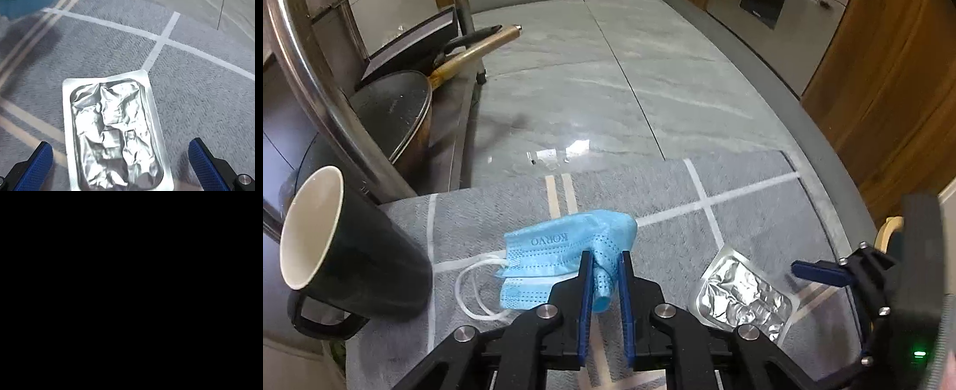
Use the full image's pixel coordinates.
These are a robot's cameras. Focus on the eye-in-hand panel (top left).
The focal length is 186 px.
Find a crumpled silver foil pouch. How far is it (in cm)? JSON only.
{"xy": [117, 140], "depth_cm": 12.0}
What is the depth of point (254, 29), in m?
0.500
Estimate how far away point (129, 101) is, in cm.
13.3
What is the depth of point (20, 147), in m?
0.124
